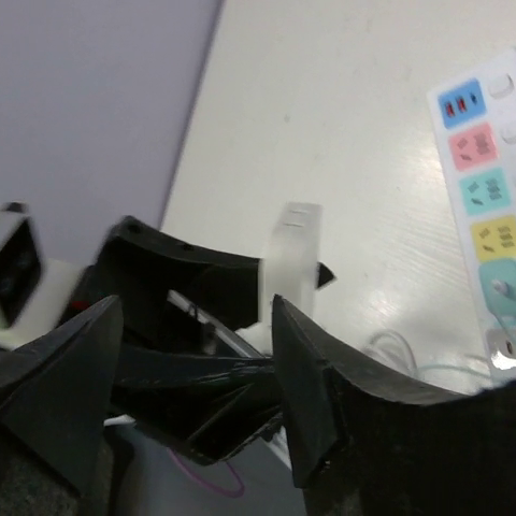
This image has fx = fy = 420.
Would the horizontal pixel coordinate of the centre be smaller than that of the teal charger?
Answer: Yes.
If you kept only the pixel columns with index below width / 2, would the teal charger still be visible?
Answer: No.
